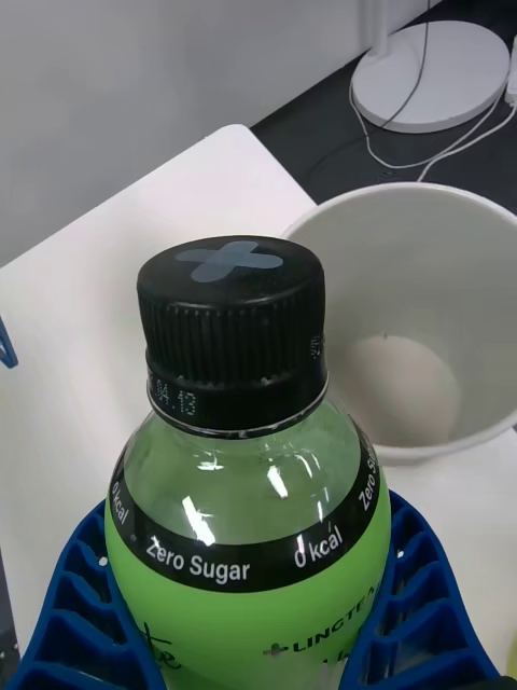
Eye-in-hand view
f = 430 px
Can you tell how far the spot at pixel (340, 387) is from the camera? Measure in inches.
19.7
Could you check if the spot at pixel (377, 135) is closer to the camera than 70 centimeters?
No
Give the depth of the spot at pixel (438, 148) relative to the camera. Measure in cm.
151.3
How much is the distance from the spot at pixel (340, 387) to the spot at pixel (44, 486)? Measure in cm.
40.7
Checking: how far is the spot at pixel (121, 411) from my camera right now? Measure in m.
0.575
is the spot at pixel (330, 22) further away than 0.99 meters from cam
Yes
